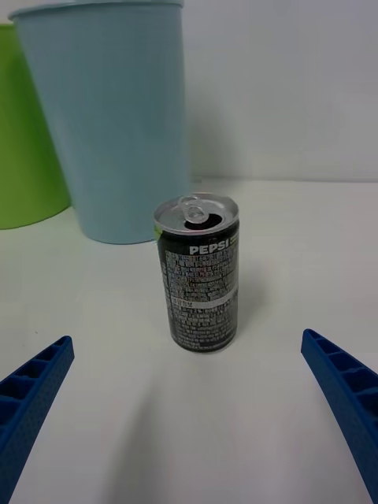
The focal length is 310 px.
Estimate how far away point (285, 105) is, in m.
0.428
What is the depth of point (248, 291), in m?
0.276
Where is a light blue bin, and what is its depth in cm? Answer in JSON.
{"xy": [112, 97], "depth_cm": 27.1}
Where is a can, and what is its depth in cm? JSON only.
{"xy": [198, 246], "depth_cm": 17.3}
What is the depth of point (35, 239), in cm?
38.5
